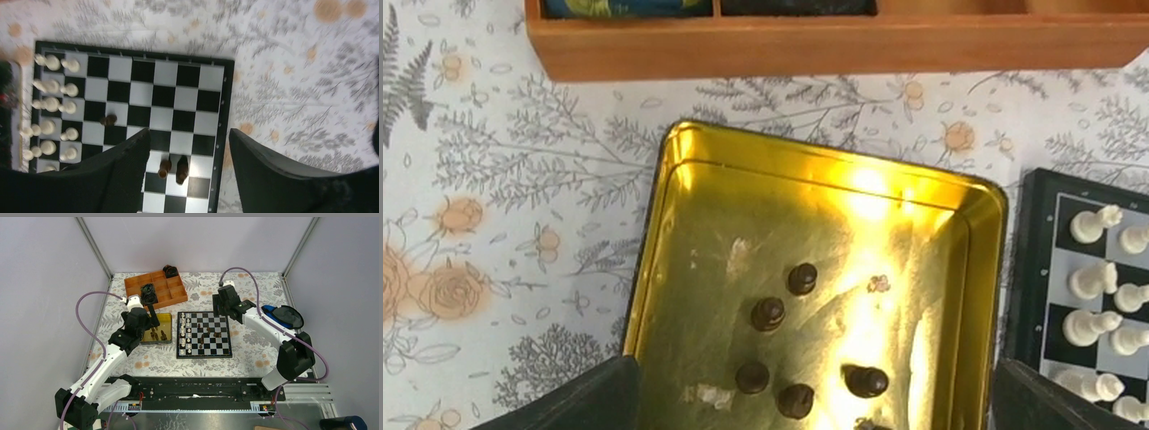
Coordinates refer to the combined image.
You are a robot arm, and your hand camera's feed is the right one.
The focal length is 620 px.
Project the fingertip-to-gold tin @ x=689, y=247 vector onto the approach axis: how long is it?
[A] 145 millimetres [B] 317 millimetres

A

Is the gold tin @ x=689, y=247 on the left or right of the gripper as seen in the photo?
[A] left [B] right

A

